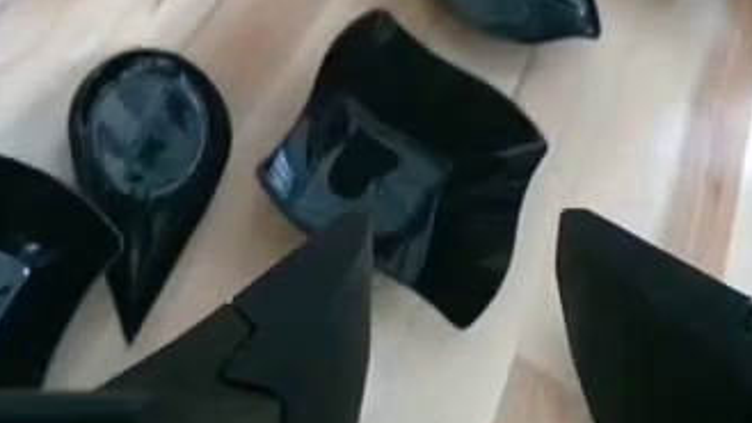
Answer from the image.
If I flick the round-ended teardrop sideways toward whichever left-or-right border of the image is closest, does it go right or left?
Left
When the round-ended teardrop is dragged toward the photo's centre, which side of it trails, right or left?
Left
